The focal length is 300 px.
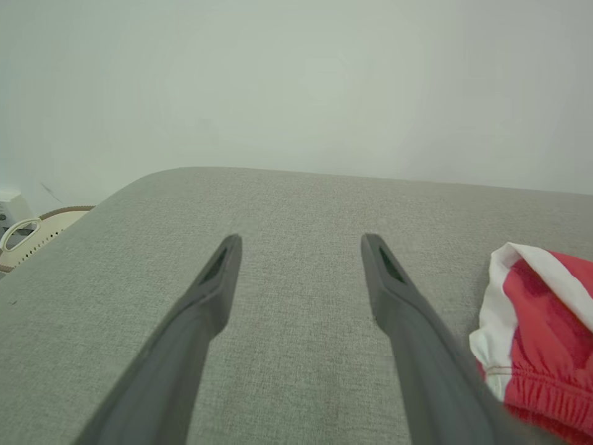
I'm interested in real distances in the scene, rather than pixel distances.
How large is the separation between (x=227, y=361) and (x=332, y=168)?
0.458 meters

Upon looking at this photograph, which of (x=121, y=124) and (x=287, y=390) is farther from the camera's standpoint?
(x=121, y=124)

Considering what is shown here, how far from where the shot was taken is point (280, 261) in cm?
26.1

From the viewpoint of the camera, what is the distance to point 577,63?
1.467ft

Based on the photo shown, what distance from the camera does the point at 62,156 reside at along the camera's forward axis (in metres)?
0.658

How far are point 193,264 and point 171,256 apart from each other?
0.086 ft

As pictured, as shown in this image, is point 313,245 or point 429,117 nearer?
point 313,245

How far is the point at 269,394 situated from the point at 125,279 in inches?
6.19

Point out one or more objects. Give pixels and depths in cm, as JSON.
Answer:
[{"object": "shorts", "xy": [588, 334], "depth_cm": 16.4}]

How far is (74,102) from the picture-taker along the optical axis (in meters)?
0.586

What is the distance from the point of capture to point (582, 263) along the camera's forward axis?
214mm

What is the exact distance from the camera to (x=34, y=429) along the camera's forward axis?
0.528ft

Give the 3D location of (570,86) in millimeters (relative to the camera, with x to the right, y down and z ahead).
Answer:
(445, -221, 465)

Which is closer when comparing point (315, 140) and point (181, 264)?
point (181, 264)

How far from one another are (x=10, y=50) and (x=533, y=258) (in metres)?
0.873

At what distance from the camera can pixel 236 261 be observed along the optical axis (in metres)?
0.099

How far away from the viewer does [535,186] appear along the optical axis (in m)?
0.557

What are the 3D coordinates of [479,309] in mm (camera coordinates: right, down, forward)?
(131, 63, 216)
